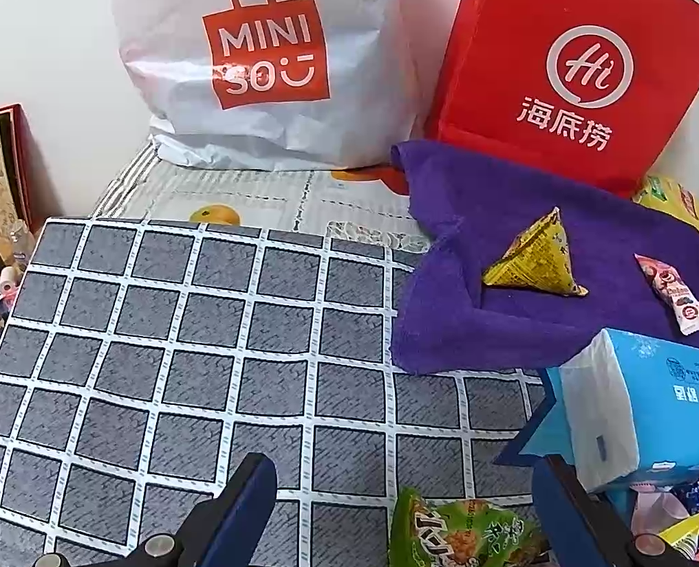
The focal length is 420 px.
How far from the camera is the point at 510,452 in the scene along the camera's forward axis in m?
0.208

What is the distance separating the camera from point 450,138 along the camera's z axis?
1.235ft

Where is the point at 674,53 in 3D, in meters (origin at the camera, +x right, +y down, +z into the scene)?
(0.278, -0.229, 0.259)

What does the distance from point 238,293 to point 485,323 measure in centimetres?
14.9

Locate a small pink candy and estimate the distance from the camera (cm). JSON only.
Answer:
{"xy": [675, 291], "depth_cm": 29.2}

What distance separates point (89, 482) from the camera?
16.5 cm

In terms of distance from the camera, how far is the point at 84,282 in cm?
24.1

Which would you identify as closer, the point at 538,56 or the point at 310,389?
the point at 310,389

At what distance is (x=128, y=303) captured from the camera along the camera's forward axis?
0.790ft

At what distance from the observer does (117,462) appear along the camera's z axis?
179 mm

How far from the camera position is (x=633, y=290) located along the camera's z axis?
320 millimetres

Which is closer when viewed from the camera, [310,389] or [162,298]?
[310,389]

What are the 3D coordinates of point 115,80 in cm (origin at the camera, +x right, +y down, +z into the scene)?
(-29.9, -26.6, 43.3)

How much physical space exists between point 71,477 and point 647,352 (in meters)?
0.322

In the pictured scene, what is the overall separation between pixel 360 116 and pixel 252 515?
12.26 inches

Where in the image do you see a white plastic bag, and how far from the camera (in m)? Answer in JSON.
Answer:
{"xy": [261, 29], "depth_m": 0.269}

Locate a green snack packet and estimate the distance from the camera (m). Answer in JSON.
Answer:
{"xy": [453, 552], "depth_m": 0.143}

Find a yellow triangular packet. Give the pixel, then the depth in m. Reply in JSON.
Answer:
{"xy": [538, 257], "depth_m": 0.268}

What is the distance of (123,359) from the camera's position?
0.714 feet

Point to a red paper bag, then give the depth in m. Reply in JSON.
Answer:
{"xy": [576, 63], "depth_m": 0.300}

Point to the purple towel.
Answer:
(548, 319)

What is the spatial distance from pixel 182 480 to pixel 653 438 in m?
0.238

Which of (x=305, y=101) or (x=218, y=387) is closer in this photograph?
(x=218, y=387)
